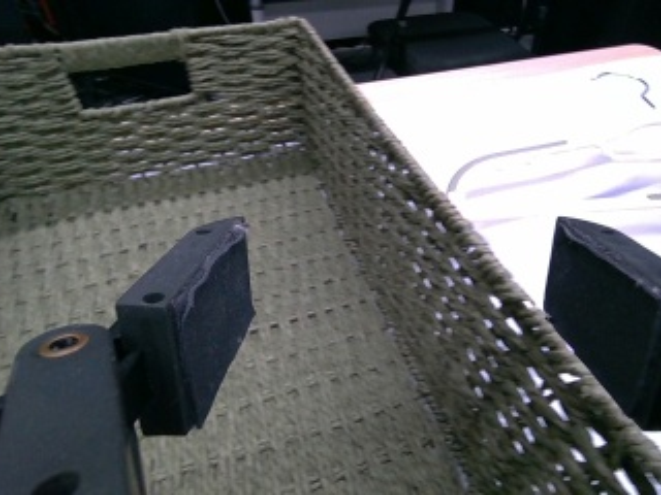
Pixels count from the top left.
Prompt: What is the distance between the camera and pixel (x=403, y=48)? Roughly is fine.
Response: 115 centimeters.

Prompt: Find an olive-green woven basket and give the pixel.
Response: (x=368, y=256)

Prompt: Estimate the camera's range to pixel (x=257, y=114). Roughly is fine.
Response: 38 centimeters.

